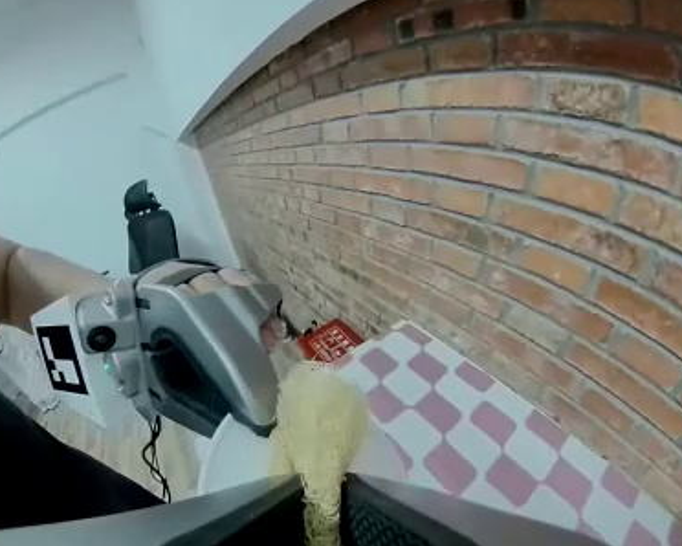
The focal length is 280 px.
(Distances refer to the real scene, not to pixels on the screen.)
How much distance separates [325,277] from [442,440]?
0.75 metres

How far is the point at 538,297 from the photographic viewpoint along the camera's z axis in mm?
402

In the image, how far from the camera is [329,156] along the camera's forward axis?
29.82 inches

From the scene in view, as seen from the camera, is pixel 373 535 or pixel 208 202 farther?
pixel 208 202

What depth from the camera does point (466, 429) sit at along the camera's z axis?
0.43 m

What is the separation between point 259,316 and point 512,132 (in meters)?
0.42

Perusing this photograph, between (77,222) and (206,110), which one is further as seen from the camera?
(77,222)

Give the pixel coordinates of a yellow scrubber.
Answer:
[321,407]

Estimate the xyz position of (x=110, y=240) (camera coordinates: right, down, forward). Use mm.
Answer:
(-1999, -380, 2044)

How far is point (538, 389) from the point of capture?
43.2cm

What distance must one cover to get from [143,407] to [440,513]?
19.5 cm

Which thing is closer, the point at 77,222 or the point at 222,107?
the point at 222,107

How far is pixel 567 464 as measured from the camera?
328mm

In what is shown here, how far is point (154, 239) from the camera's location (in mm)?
1426

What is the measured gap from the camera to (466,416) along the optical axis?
1.477ft

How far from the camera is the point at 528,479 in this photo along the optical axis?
0.33m

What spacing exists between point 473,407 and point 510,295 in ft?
0.72

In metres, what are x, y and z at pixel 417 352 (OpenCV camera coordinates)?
(0.178, 0.179, 0.611)
